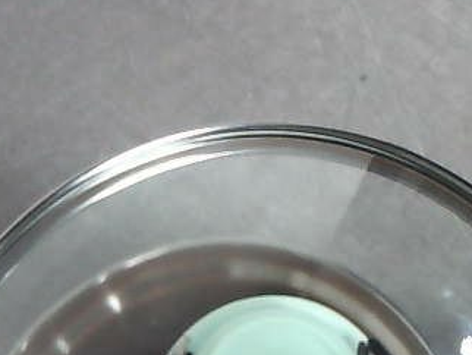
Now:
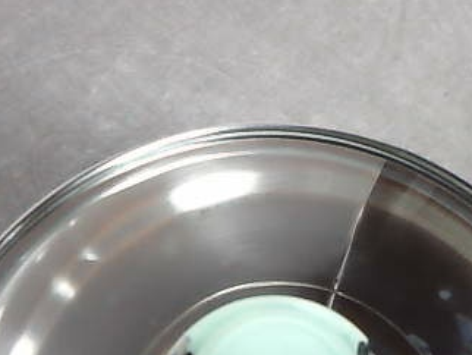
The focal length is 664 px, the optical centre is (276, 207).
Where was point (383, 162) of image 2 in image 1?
moved
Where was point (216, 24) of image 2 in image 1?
[186, 120]
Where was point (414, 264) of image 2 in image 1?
moved
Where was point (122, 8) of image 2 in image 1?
[104, 108]
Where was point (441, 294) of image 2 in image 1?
moved
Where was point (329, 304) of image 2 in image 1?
out of view
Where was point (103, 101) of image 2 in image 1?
hidden
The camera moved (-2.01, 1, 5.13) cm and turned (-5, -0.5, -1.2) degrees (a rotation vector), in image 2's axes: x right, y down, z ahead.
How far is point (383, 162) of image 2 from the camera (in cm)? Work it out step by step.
Match in image 1: it moved, so can't triangulate
Depth ~ 18.6 cm
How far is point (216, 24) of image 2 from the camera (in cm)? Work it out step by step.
Match in image 1: (186, 120)
Lens distortion: small
Without the rotation = (186, 120) rotated by (5, 0.5, 1.2) degrees = (193, 59)
Shift in y = 59 - 24 = 35 px
Pixels from centre = 59 - 207 = -148 px
Depth = (focal length * move down - pixels from centre * move ahead) / shift = (664 * 1 - (-148) * 5.13) / 35 = (664 - (-759.24)) / 35 = 1423.24 / 35 = 40.7 cm
